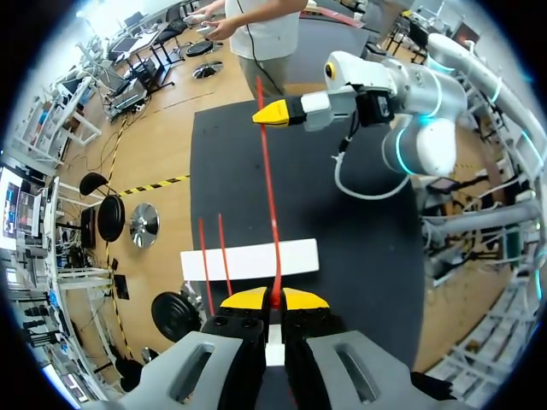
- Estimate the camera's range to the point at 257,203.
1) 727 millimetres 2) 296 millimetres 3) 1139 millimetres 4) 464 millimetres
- 4
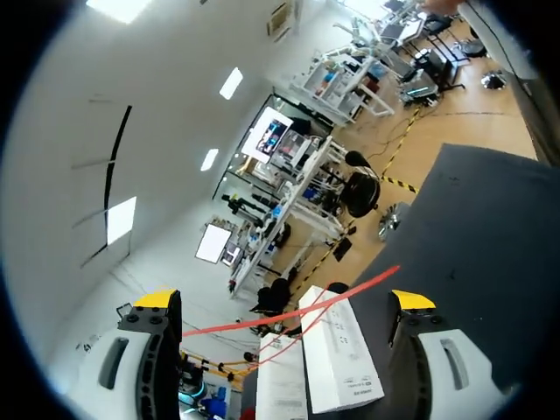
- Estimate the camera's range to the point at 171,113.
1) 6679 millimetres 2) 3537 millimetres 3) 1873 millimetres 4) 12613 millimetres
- 3
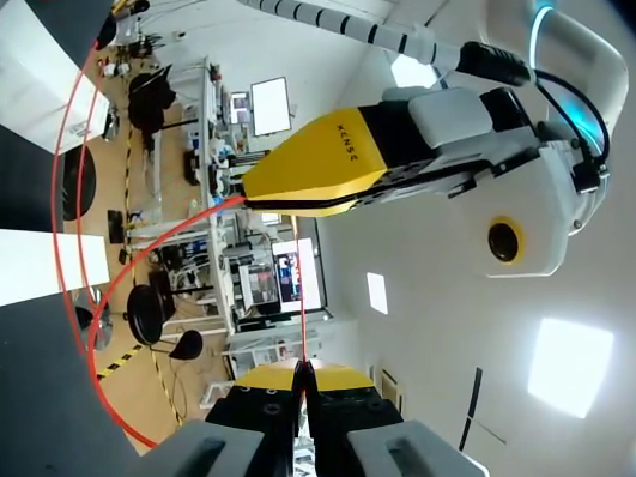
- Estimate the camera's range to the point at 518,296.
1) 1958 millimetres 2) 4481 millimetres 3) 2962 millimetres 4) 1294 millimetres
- 4
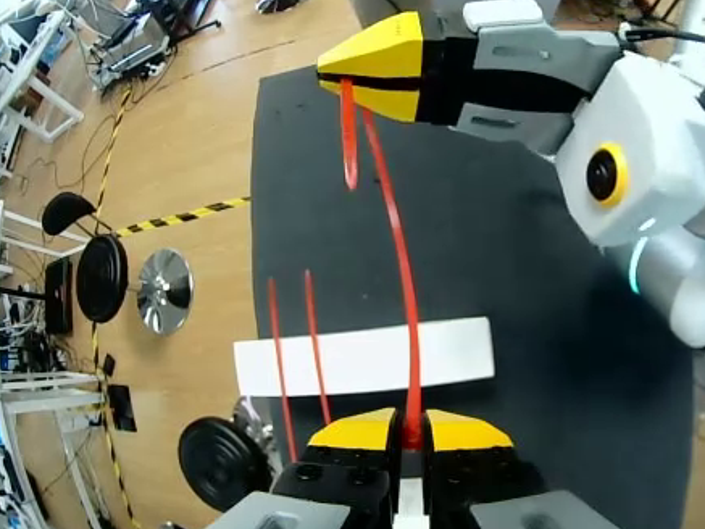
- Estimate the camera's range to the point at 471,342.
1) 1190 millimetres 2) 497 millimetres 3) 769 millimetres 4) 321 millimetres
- 4
